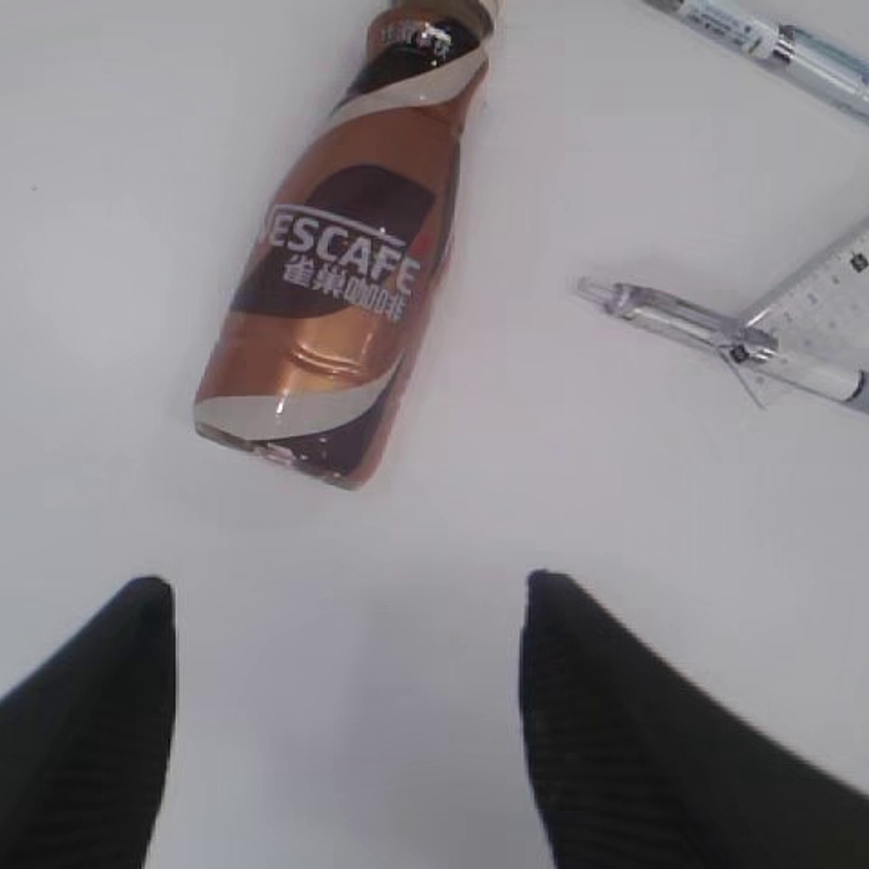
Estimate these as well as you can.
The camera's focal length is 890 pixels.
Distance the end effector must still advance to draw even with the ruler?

Along the gripper's pointing direction, the ruler lies ahead of the fingertips by 184 millimetres.

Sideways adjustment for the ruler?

Lining my fingers up with the ruler takes a sideways move of 156 millimetres right.

